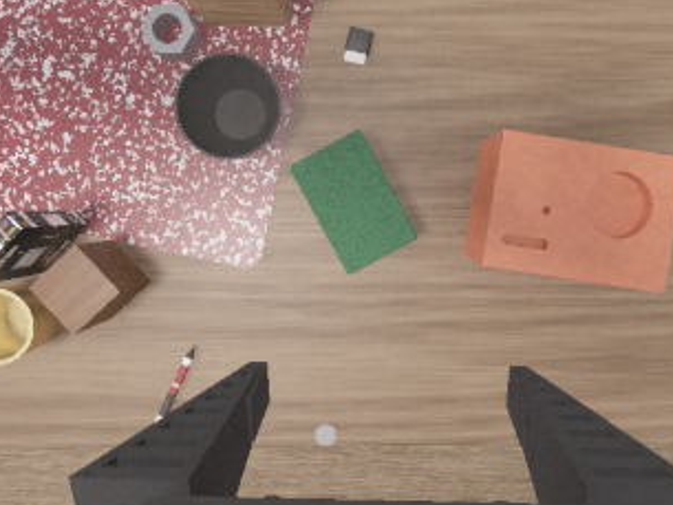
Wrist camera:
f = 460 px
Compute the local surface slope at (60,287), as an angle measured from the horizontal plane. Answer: roughly 0 degrees
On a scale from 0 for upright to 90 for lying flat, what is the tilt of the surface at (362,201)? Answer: roughly 90 degrees
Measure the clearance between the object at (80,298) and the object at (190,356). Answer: roughly 0.065 metres
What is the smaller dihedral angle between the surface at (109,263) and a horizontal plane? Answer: roughly 89 degrees
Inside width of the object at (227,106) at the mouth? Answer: roughly 0.079 metres
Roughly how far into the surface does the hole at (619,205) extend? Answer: roughly 0.012 metres
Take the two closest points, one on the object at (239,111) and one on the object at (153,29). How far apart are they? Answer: roughly 0.023 metres
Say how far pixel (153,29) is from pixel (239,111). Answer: roughly 0.091 metres
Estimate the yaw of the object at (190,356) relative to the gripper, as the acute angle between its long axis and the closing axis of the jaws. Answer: roughly 66 degrees
